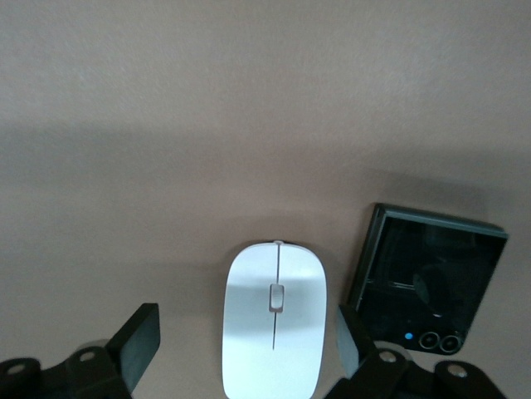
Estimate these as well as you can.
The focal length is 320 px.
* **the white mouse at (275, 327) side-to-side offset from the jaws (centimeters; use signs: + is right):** 1.4
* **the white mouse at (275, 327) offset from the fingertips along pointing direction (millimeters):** 10
